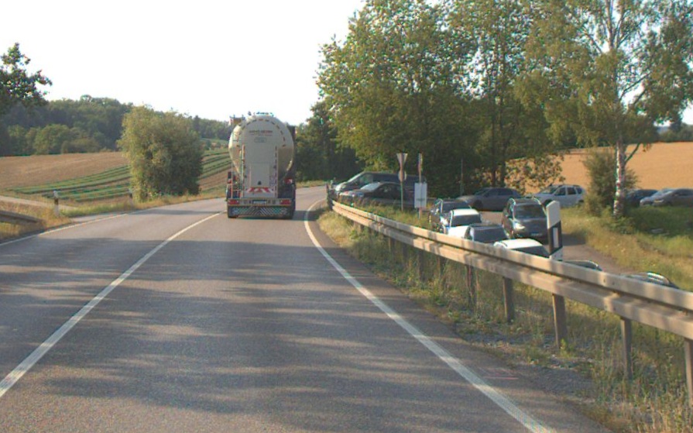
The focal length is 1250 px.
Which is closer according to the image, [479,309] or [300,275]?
[479,309]

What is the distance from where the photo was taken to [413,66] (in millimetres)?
80179

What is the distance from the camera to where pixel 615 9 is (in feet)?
193

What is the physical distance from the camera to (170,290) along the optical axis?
16.8 m

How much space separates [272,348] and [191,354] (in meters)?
0.76

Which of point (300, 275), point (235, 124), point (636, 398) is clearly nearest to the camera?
point (636, 398)

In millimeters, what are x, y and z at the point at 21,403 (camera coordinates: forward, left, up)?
(8299, 2185, -1200)

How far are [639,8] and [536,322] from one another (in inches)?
2029

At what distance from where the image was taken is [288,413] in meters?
8.23

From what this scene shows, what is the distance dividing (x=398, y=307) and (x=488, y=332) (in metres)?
2.21

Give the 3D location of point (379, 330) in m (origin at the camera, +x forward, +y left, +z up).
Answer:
(12.71, -0.33, -1.09)

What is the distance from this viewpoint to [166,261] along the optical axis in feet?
72.6

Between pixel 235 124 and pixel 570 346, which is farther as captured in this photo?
pixel 235 124

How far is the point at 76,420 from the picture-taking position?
7673mm

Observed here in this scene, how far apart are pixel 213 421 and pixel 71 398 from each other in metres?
1.23

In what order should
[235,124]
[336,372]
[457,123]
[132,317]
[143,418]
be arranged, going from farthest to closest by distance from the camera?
[457,123] → [235,124] → [132,317] → [336,372] → [143,418]

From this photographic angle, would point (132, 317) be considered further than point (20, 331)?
Yes

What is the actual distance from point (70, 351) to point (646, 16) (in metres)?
55.9

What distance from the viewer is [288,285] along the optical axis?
17.7 m

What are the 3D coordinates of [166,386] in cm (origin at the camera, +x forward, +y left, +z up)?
(918, 132, -119)

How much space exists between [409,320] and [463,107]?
222 ft

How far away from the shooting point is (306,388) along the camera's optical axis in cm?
911

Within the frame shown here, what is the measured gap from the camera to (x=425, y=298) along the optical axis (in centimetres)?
1583
